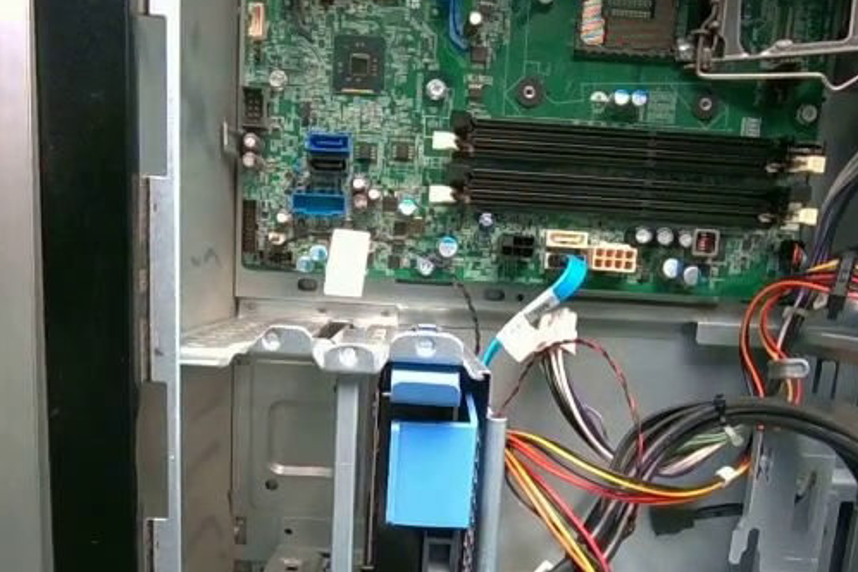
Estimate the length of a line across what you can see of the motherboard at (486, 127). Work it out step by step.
Physical span: about 24.1 cm
Edges: (242, 122), (815, 135)
Span in the image = sqrt((815 - 242)^2 + (135 - 122)^2) = 573 px
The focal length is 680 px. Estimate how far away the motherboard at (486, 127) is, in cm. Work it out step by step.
Depth = focal length * physical span / span in the image = 680 * 24.1 / 573 = 28.6 cm
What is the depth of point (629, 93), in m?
0.285
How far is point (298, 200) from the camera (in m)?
0.287
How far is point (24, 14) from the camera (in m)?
0.293
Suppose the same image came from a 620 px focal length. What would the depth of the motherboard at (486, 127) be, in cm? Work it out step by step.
Depth = focal length * physical span / span in the image = 620 * 24.1 / 573 = 26.1 cm
